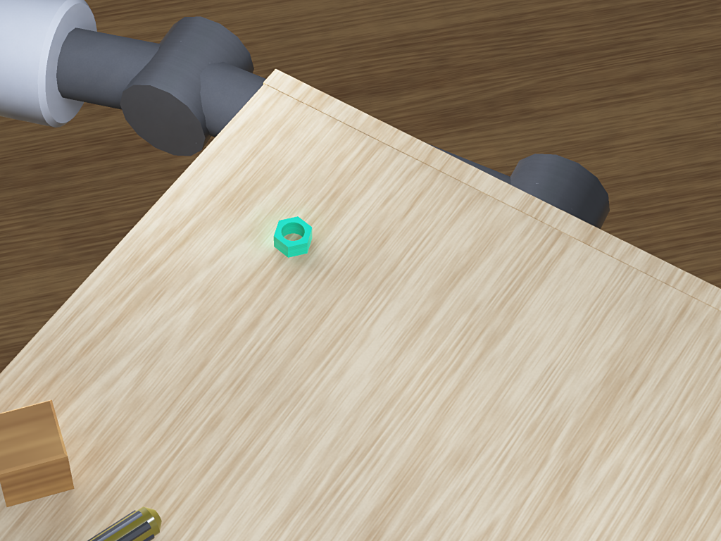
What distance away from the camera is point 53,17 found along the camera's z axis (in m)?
0.996

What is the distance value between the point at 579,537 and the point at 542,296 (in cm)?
9.9

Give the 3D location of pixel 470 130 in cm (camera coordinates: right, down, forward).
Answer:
(16.5, -21.0, 273.0)

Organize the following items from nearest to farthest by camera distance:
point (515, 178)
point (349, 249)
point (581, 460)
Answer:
point (581, 460) → point (349, 249) → point (515, 178)

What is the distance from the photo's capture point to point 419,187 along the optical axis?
2.272 feet

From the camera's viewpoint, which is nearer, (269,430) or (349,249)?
(269,430)

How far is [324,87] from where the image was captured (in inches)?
109.18

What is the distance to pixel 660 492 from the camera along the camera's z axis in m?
0.616

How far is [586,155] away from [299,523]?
7.045ft

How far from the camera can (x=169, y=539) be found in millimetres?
600

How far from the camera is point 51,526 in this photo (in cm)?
60.2

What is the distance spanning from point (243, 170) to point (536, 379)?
141 mm

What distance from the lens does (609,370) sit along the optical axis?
2.116 feet

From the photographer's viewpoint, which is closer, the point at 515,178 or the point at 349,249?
the point at 349,249

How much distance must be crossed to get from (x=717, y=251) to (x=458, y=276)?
6.549ft

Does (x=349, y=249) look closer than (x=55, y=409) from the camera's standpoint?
No

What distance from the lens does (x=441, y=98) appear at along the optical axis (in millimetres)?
2767

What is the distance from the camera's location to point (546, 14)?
2.879 m

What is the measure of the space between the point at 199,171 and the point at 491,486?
0.172 meters

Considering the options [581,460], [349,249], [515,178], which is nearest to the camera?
[581,460]

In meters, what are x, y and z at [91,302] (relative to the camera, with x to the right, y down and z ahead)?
(-0.097, 0.012, 0.656)

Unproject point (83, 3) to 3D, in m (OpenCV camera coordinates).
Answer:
(-0.156, -0.150, 1.024)

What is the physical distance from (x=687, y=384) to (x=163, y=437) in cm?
18.4
